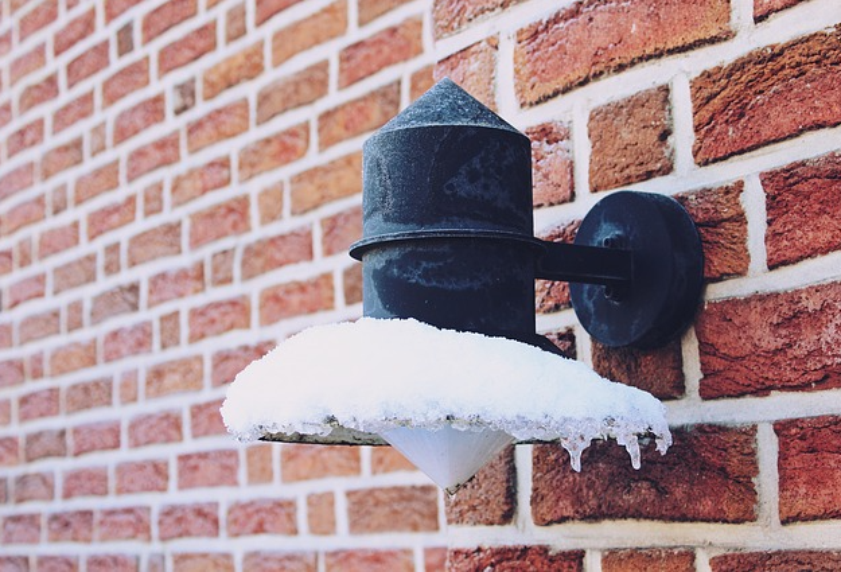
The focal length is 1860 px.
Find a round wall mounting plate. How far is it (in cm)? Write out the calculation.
Location: (651, 272)
Edge pixels: (634, 346), (650, 193)
Size in pixels = √((650 − 634)² + (346 − 193)²) = 154 px
True size ≈ 9.9 cm
Depth = focal length × true size ÷ size in pixels = 1860 × 9.9 ÷ 154 = 119.6 cm
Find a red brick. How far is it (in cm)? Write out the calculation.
Location: (655, 479)
Edge pixels: (532, 490), (755, 471)
Size in pixels = √((755 − 532)² + (490 − 471)²) = 224 px
True size ≈ 14.2 cm
Depth = focal length × true size ÷ size in pixels = 1860 × 14.2 ÷ 224 = 117.9 cm
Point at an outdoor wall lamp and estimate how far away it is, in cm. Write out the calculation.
Location: (477, 310)
Edge pixels: (226, 415), (686, 217)
Size in pixels = √((686 − 226)² + (415 − 217)²) = 501 px
True size ≈ 28.8 cm
Depth = focal length × true size ÷ size in pixels = 1860 × 28.8 ÷ 501 = 106.9 cm
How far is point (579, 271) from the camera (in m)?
1.156
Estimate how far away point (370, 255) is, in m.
1.093
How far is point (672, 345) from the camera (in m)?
1.193
